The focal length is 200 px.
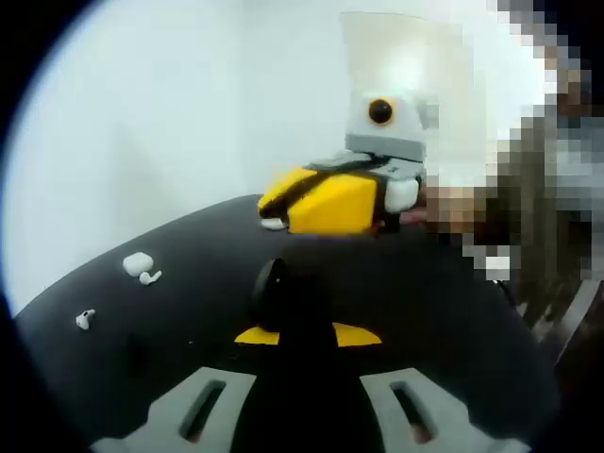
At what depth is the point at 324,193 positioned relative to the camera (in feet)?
0.289

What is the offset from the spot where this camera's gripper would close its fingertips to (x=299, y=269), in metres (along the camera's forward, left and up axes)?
(0.079, 0.006, 0.011)

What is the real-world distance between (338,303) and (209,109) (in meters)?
0.768

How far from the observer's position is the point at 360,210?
9.9 centimetres

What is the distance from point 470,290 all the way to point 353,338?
0.133 metres

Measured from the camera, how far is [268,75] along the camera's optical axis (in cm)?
65.1

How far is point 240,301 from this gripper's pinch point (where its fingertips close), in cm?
6.3

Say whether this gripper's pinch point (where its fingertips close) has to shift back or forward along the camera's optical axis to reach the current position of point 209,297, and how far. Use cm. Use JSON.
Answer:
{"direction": "forward", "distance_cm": 3.4}

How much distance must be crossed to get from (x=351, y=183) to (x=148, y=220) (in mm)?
580

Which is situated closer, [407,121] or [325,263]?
[407,121]

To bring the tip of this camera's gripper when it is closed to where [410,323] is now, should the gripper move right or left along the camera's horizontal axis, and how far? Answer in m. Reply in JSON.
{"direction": "right", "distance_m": 0.073}

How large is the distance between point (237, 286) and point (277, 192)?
117 millimetres

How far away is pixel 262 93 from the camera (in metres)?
0.689

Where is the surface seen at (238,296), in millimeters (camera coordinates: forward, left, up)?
(161, 61, -57)

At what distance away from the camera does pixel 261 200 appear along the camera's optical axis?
98mm

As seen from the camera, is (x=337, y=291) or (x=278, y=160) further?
(x=278, y=160)

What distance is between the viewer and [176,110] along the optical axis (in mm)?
441

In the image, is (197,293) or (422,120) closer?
(422,120)

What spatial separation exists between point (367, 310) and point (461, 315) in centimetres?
7.6

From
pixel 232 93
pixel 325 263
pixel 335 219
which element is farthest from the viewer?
pixel 232 93

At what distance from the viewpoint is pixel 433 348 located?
89 mm

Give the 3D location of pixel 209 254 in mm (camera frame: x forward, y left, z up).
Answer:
(253, 137, -32)

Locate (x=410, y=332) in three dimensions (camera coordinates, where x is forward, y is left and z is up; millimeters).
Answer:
(108, -67, -67)

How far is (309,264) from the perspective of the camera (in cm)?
21.3

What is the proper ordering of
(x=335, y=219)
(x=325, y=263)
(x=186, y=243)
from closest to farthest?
(x=335, y=219), (x=325, y=263), (x=186, y=243)

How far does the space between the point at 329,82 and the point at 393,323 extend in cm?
82.4

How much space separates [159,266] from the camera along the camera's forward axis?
21.8 centimetres
